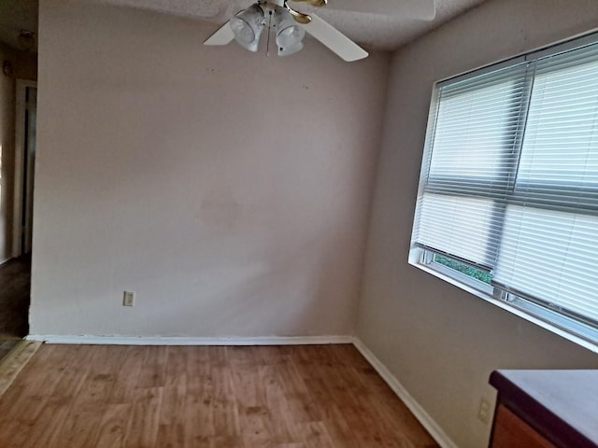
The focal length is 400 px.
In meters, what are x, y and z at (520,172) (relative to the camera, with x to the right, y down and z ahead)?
(1.02, -0.24, 1.82)

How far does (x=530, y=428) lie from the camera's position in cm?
79

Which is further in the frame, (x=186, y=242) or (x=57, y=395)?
(x=186, y=242)

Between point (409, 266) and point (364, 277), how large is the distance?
2.28ft

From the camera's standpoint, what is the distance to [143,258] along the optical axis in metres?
2.94

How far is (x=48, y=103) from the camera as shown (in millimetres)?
2691

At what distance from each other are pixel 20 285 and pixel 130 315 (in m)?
1.78

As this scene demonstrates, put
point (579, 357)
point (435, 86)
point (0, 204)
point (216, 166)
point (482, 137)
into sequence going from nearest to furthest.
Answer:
point (579, 357)
point (482, 137)
point (435, 86)
point (216, 166)
point (0, 204)

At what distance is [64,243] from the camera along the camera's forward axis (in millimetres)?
2836

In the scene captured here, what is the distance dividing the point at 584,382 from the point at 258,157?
8.19ft

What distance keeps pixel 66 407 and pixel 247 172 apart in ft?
6.11

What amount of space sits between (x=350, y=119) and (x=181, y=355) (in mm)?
2217

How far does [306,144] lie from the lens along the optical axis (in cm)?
309

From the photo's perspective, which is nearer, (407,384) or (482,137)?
(482,137)

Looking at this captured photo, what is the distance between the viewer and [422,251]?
8.59 ft

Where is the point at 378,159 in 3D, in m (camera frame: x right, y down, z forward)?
(0.65, -0.53, 3.20)

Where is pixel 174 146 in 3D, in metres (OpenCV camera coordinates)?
(-0.91, -0.57, 2.89)

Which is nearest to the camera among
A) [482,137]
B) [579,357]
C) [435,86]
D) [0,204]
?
[579,357]

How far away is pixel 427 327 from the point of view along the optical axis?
2.40 m

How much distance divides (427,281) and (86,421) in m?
2.05

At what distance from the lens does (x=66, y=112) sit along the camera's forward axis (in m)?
2.73

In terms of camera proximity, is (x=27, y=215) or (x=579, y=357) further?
(x=27, y=215)

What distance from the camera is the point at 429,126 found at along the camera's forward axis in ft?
8.37
